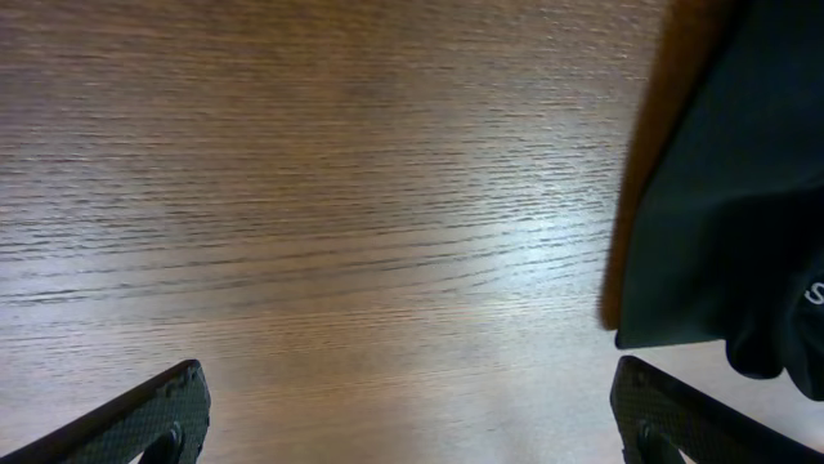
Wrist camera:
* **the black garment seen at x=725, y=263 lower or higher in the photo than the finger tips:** Higher
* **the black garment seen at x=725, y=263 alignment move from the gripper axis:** Right: 142 mm, down: 23 mm
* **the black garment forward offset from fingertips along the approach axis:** 92 mm
